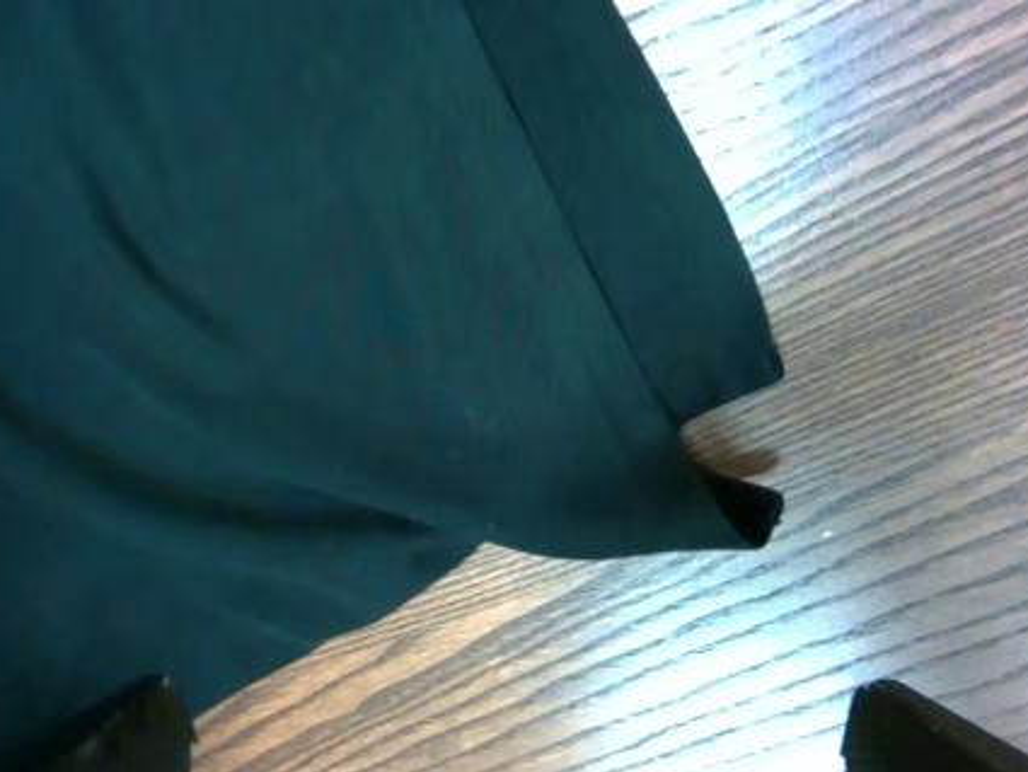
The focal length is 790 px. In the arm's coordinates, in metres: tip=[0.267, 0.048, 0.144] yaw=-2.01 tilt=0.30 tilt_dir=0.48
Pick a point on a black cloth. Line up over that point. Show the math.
Black cloth: at (257, 310)
Going straight down, the gripper lands at: (639, 427)
Gap right in the picture ≈ -0.129 m
Gap up in the picture ≈ 0.031 m
Picture right, in the arm's axes = (cos(yaw), sin(yaw)) = (cos(-2.01), sin(-2.01)) = (-0.425, -0.905)
Picture up, in the arm's axes = (-sin(yaw), cos(yaw)) = (0.905, -0.425)
Move = gap right * picture right + gap up * picture up = -0.129 * (-0.425, -0.905) + 0.031 * (0.905, -0.425) = (0.083, 0.104) m
Target = tip + move = (0.267, 0.048) + (0.083, 0.104) = (0.350, 0.152) m
Length of the move = sqrt(0.083^2 + 0.104^2) = 0.133 m
Lined up already (within 0.02 m)? 0.133 >= 0.02, so no
